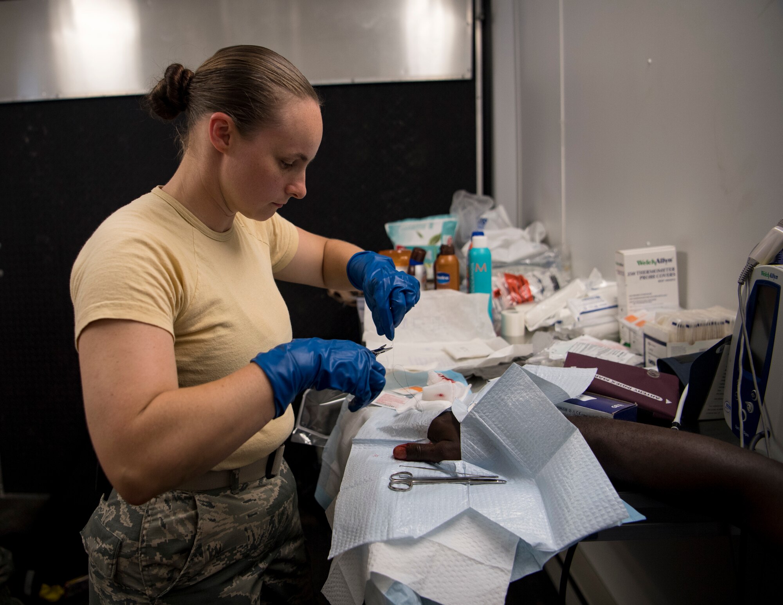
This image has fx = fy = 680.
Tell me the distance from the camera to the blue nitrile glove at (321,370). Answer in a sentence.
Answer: Seen from the camera, the blue nitrile glove at (321,370) lies at a depth of 79.9 centimeters.
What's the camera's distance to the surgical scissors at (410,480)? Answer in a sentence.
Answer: In this image, the depth of the surgical scissors at (410,480) is roughly 77.8 centimeters.
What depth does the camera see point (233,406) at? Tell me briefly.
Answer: Point (233,406) lies at roughly 71.4 centimeters from the camera.
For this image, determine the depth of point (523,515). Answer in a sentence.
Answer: Seen from the camera, point (523,515) lies at a depth of 71.8 centimeters.
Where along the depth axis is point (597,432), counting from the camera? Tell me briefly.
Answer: Point (597,432) appears at a camera distance of 81.6 centimeters.
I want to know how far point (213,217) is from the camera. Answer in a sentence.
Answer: From the viewpoint of this photo, point (213,217) is 90.3 centimeters away.
